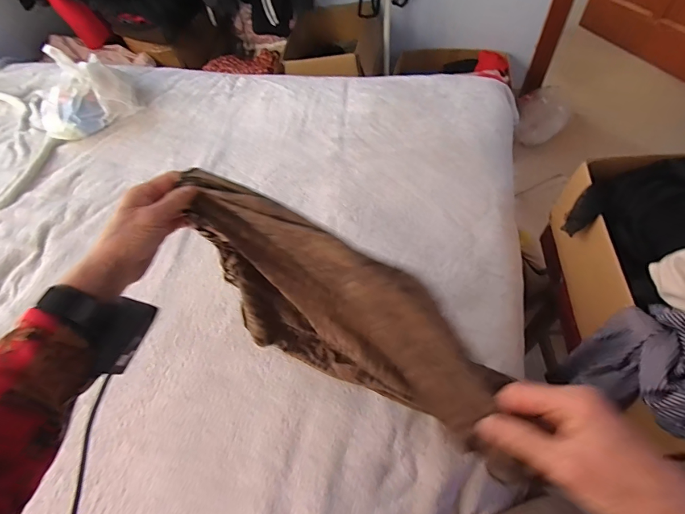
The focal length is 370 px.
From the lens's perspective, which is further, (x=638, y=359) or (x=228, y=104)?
(x=228, y=104)

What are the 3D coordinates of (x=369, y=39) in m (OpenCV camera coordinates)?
(0.099, -0.789, 1.324)

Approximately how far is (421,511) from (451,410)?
27.5 cm

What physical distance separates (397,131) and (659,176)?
482 mm

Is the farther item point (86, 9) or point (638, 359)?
point (86, 9)

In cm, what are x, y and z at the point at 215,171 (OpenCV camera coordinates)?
(-28.7, -19.3, 82.3)

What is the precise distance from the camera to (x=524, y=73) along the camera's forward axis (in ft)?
5.105

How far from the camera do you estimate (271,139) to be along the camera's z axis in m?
0.855

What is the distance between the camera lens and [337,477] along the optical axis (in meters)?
0.505

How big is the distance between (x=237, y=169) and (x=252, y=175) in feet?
0.149

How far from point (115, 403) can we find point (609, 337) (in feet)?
2.420

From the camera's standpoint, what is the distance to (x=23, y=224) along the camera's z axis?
766 mm

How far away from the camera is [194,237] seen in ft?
2.383

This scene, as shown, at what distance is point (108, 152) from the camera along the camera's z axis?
2.846 ft

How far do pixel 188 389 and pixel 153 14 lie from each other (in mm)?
1203

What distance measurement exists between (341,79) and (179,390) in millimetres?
806

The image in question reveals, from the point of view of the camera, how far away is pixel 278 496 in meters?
0.497

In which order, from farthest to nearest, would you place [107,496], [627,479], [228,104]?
[228,104], [107,496], [627,479]

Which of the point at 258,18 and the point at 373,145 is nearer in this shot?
the point at 373,145

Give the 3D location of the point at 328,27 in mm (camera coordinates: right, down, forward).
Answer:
(-54, -902, 1435)

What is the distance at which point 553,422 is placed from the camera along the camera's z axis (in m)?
0.255

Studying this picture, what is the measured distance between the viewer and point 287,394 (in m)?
0.561

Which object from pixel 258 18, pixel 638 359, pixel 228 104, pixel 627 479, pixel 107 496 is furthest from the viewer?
pixel 258 18
